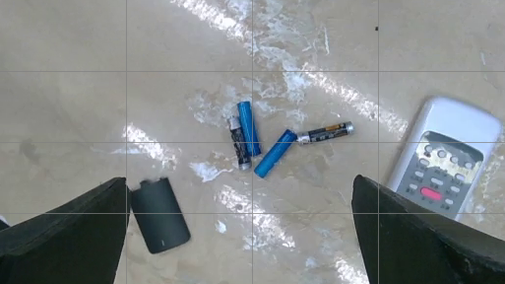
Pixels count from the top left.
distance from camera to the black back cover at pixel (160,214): 31.9 centimeters.
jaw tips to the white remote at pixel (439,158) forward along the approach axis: 8.3 centimeters.
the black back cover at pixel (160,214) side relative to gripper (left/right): Left.
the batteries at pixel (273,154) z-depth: 29.9 centimeters.
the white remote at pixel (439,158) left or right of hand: Right.
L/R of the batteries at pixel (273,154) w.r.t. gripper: Right.
